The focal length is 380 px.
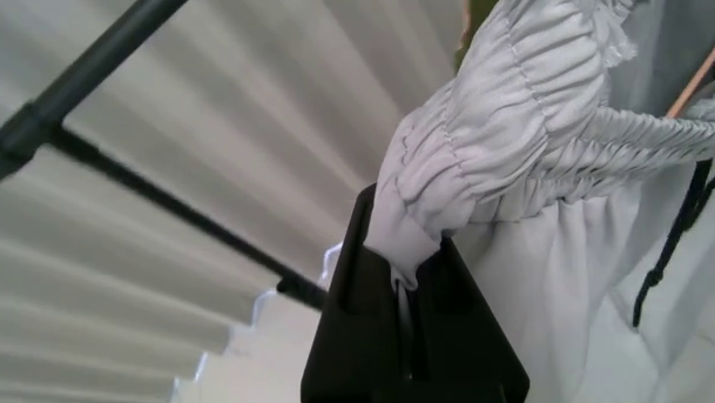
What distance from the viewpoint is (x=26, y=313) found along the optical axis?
1.135 m

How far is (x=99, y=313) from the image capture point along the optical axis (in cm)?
124.3

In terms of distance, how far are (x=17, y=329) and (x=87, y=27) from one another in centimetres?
97.7

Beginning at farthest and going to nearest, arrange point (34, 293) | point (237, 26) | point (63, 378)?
point (63, 378) > point (34, 293) > point (237, 26)

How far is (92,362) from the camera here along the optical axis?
4.440 ft

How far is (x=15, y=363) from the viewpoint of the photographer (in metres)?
1.223

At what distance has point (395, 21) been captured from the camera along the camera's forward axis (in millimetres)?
1055

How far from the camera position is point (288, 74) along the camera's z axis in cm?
103.2

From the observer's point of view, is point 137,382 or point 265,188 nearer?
point 265,188

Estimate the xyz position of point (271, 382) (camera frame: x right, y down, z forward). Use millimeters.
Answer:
(-324, 685, 1416)

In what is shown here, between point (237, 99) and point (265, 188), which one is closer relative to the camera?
point (237, 99)

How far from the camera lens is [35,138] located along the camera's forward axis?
0.333m

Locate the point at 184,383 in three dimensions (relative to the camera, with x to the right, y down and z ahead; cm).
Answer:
(-75.6, 79.8, 163.3)

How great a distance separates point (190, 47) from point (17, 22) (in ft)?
1.043

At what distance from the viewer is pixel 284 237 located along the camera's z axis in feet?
4.590

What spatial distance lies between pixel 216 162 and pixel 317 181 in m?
0.343

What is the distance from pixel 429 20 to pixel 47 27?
912 millimetres

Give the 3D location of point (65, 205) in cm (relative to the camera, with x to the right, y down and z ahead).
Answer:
(-78.4, 0.9, 100.3)

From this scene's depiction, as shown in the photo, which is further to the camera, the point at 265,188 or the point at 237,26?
the point at 265,188

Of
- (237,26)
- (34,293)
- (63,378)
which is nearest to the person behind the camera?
(237,26)

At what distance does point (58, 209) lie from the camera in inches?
39.52

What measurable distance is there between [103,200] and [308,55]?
2.262ft

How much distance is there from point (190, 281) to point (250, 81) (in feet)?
2.492
